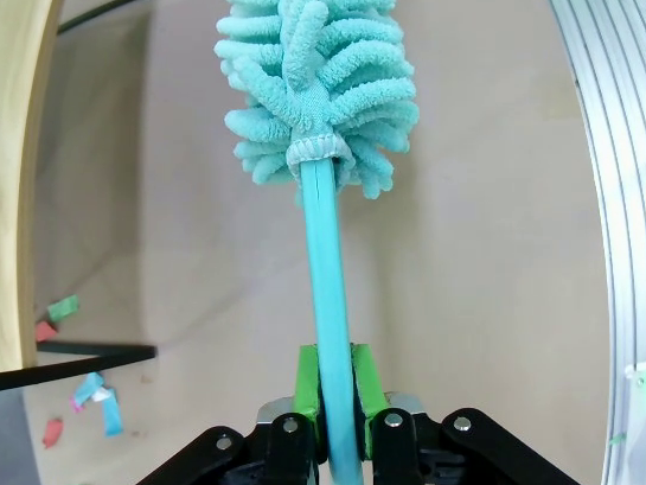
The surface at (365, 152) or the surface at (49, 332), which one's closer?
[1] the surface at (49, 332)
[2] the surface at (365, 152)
2
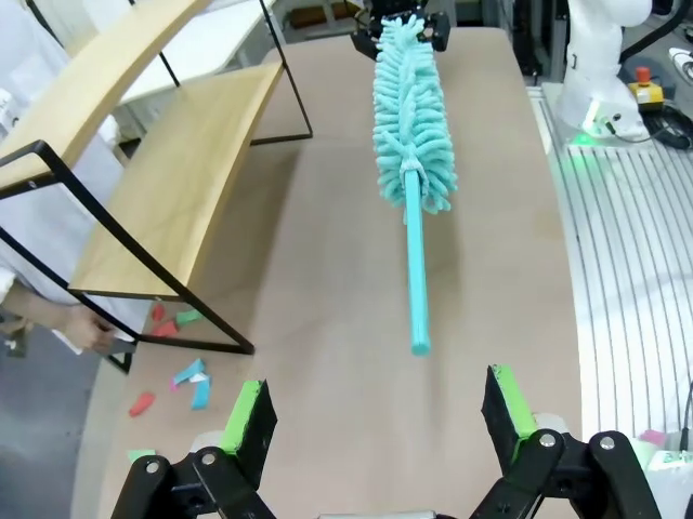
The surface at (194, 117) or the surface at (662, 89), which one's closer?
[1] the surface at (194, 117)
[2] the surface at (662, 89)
1
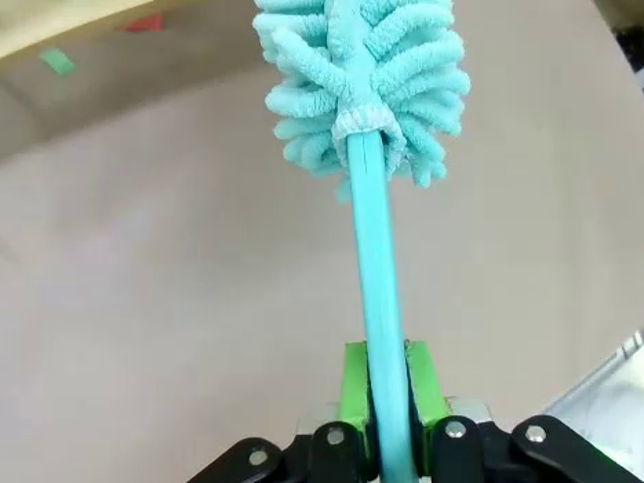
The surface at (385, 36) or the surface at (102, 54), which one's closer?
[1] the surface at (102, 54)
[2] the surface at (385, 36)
2
